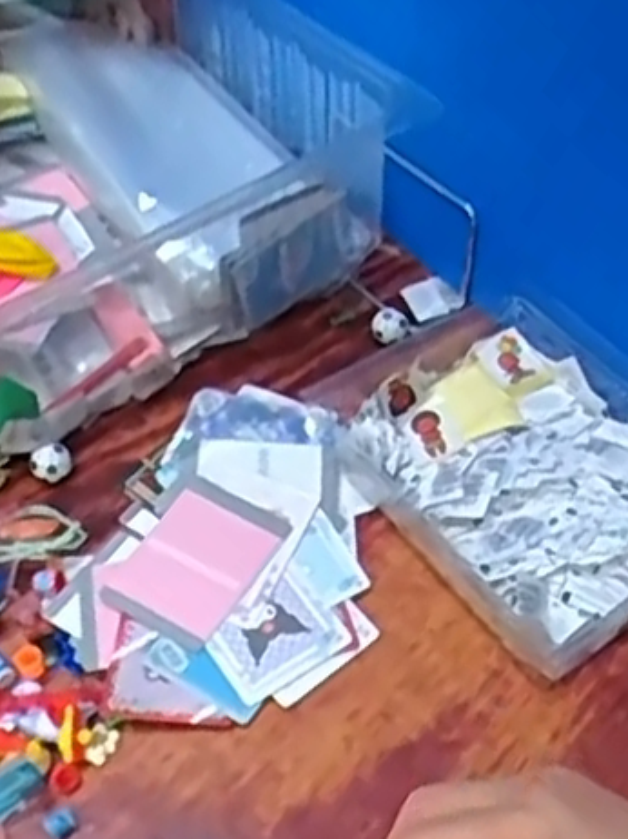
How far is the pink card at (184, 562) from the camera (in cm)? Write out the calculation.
Edges: (241, 498), (149, 628)
Physical size: about 8.4 cm
Size in pixels = sqrt((241 - 149)^2 + (628 - 498)^2) = 159 px
Focal length: about 1080 px
Depth = focal length * physical size / size in pixels = 1080 * 8.4 / 159 = 57.1 cm
